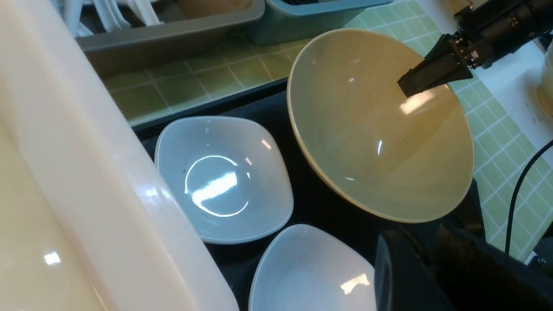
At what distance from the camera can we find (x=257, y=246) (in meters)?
0.357

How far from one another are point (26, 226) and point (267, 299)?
7.65 inches

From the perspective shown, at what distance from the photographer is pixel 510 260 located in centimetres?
9.6

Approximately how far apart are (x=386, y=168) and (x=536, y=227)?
11.35 inches

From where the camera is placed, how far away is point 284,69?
50.3 cm

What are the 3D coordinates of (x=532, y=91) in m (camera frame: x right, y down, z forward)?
(0.497, -0.135, 0.768)

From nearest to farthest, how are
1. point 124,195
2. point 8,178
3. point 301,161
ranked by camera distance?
point 124,195 < point 8,178 < point 301,161

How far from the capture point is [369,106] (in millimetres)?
472

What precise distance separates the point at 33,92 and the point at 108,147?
0.077m

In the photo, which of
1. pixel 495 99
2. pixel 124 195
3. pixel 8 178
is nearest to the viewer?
pixel 124 195

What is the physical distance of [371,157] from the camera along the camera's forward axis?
1.521ft

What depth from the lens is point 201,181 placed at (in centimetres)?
36.3

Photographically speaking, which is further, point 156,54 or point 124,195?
point 156,54

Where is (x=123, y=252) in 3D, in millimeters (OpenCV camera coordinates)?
(-89, 53, 226)

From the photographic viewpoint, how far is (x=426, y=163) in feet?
1.401

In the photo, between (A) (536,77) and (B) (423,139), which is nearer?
(B) (423,139)

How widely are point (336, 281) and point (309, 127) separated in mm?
164

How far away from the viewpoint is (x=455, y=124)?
1.389 feet

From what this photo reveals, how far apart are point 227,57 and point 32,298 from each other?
1.039 ft

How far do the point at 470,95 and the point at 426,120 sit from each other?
27.6cm

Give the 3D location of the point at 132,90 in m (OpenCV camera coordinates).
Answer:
(-0.147, -0.071, 0.394)

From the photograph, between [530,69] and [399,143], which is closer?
[399,143]

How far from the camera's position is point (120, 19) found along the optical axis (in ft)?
1.354
